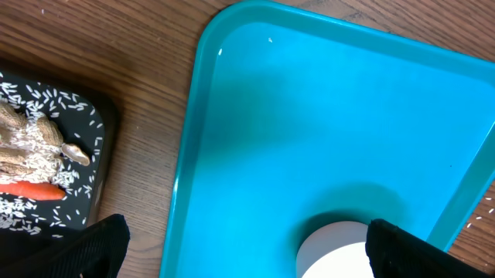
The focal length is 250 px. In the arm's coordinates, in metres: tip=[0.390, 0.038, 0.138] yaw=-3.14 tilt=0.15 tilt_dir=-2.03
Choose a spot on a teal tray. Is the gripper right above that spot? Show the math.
Teal tray: pixel (337, 133)
Spot straight below the gripper: (237, 127)
Offset right in the image ≈ 0.095 m
Offset up in the image ≈ -0.006 m
Image right, in the arm's axes = (cos(yaw), sin(yaw)) = (cos(-3.14), sin(-3.14)) = (-1.000, -0.002)
Image up, in the arm's axes = (-sin(yaw), cos(yaw)) = (0.002, -1.000)
Move = offset right · image right + offset up · image up = 0.095 · (-1.000, -0.002) + (-0.006) · (0.002, -1.000) = (-0.095, 0.006) m
Goal = tip + move = (0.390, 0.038) + (-0.095, 0.006) = (0.295, 0.044) m
Length of the move = √((-0.095)² + 0.006²) = 0.095 m
Lined up (within 0.02 m)? 0.095 ≥ 0.02, so no
